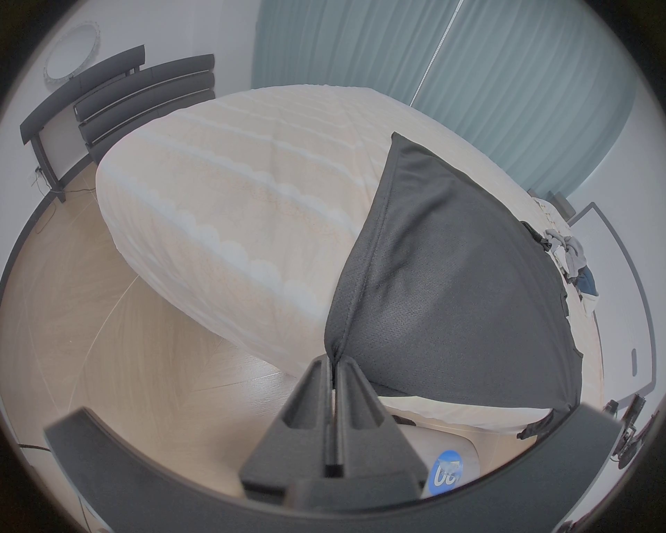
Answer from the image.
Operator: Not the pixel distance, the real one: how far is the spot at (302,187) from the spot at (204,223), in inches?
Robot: 3.7 inches
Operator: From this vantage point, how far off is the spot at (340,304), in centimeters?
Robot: 11.4 centimeters
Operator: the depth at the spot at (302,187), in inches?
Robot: 6.4 inches
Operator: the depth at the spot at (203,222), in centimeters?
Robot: 12.3 centimeters
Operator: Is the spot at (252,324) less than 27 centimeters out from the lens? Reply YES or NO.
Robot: YES
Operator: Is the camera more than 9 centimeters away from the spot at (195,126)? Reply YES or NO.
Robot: YES
